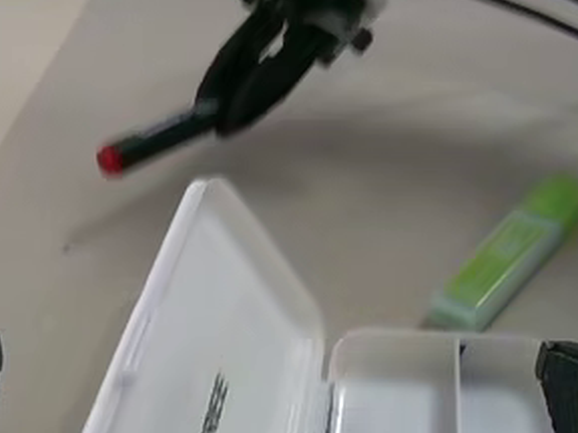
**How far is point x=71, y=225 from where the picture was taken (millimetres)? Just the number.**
413

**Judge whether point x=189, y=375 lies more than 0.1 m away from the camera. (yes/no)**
Yes.

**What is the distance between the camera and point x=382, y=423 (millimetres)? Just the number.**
291

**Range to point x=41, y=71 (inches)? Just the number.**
22.9

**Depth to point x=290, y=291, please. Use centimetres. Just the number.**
30.5

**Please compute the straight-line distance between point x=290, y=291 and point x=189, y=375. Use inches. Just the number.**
3.3

